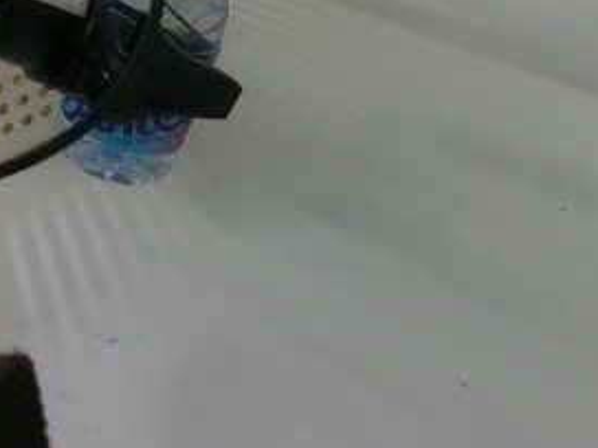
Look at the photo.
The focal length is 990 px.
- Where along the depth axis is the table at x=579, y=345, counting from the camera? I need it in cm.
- Roughly 53.1cm
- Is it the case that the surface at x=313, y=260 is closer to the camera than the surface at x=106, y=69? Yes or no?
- No
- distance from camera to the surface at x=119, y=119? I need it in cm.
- Roughly 50.3cm
